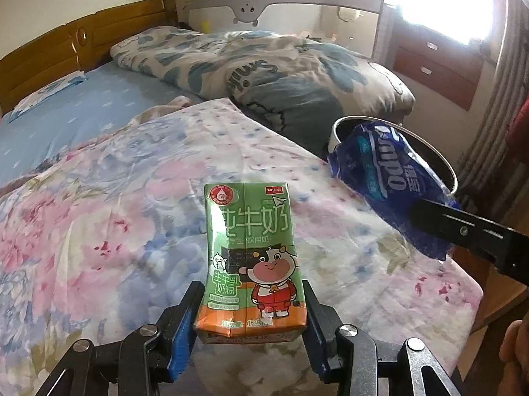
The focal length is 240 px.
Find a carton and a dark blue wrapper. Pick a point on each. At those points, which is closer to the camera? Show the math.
Carton: pixel (253, 299), depth ≈ 9.9 cm
Dark blue wrapper: pixel (375, 160), depth ≈ 12.6 cm
Comparison: 9.9 < 12.6
Answer: carton
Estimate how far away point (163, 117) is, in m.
0.364
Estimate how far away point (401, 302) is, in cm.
15.1
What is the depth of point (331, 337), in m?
0.075
